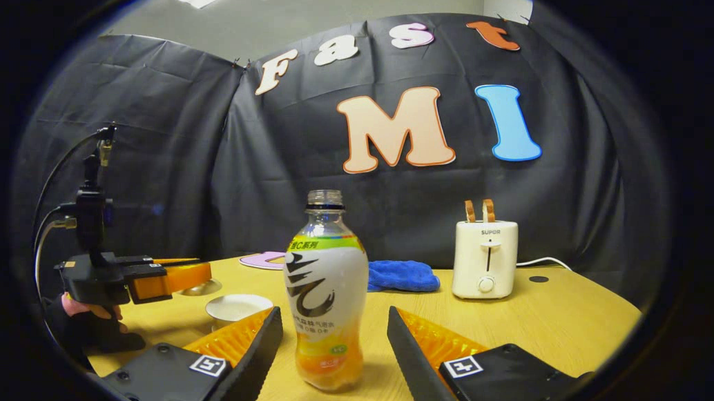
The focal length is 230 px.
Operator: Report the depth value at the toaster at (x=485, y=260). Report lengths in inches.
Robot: 16.4
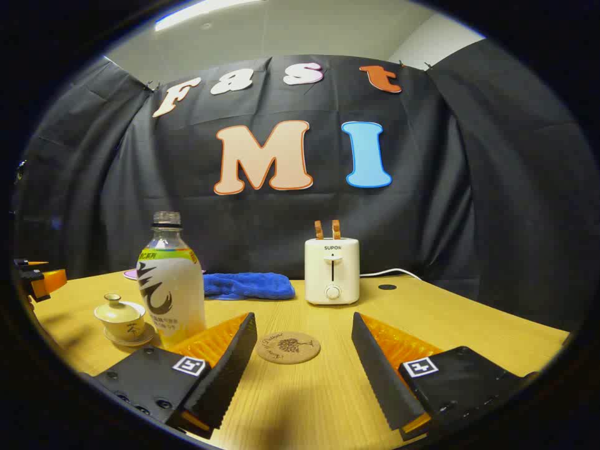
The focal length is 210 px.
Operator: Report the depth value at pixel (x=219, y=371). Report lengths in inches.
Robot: 2.5
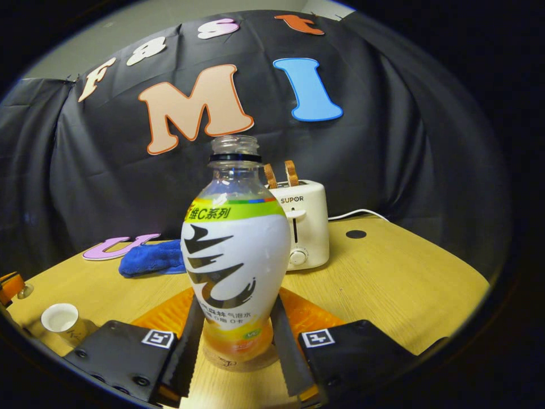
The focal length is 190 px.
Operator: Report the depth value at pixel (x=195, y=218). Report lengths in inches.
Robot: 3.3
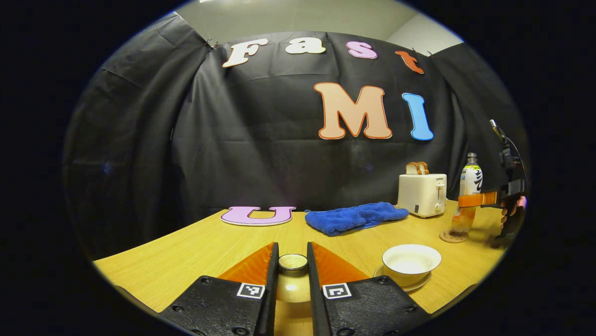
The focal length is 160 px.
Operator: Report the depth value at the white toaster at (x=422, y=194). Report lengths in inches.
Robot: 17.5
